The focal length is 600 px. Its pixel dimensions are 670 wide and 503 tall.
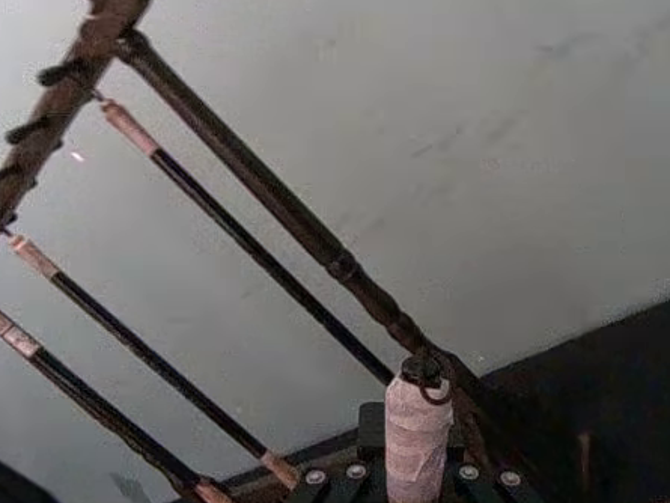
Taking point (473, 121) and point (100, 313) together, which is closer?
point (100, 313)

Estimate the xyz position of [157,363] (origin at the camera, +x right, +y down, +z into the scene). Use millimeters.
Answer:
(-97, 61, 336)

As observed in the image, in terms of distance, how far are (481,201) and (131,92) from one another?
0.885ft

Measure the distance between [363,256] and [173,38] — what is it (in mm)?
209

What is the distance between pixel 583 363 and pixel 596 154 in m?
0.151

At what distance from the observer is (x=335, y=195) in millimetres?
442

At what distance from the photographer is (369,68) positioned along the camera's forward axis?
0.372m

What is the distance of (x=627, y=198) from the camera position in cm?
36.3

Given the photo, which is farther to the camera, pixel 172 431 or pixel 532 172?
pixel 172 431

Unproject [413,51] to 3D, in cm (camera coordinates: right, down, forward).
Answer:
(4.8, -12.2, 35.6)

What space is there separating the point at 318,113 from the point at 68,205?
27.7cm

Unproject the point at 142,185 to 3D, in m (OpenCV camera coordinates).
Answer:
(-0.160, -0.055, 0.506)

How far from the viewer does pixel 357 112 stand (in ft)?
1.291

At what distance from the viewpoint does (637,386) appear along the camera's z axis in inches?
13.98

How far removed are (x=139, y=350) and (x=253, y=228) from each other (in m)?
0.177

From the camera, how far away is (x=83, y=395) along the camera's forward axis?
1.275 ft

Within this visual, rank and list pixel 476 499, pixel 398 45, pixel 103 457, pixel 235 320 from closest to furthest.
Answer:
pixel 476 499, pixel 398 45, pixel 235 320, pixel 103 457

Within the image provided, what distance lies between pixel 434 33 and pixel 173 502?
750mm

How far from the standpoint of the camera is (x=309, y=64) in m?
0.385

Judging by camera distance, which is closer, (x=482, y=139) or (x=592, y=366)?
(x=482, y=139)

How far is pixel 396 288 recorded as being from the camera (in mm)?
476

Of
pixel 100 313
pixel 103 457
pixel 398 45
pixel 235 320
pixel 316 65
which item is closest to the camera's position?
pixel 100 313

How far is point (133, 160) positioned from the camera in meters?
0.492
